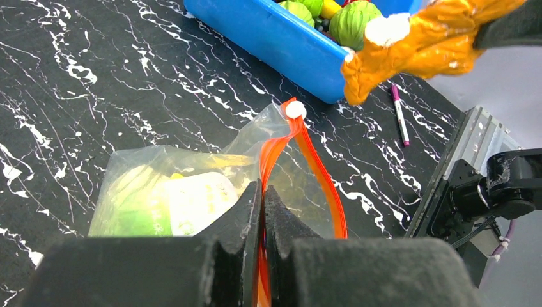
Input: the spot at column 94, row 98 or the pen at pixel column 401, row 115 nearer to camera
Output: spot at column 94, row 98
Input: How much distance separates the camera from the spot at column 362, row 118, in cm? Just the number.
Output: 52.1
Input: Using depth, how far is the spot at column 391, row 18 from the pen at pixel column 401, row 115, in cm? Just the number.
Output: 45.2
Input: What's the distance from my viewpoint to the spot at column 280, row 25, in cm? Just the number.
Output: 40.0
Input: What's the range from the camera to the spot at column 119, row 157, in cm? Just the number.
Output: 35.4
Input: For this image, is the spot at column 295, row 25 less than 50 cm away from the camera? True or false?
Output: true
